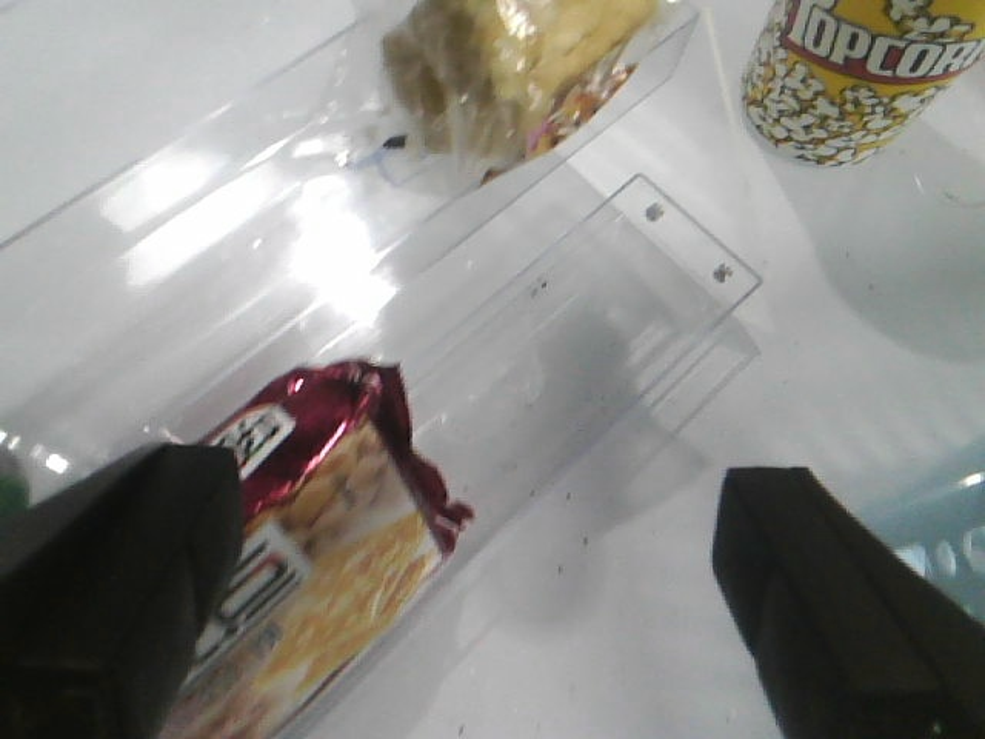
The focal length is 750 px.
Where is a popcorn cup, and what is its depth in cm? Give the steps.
Position in the image: (842, 73)
Endpoints: (742, 83), (948, 83)
Size in pixels = 948 - 742 = 206 px
Actual size ≈ 10.1 cm
Depth = focal length * actual size / size in pixels = 750 * 10.1 / 206 = 36.8 cm
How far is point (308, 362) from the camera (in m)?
0.349
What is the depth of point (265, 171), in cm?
38.9
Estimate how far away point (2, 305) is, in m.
0.352
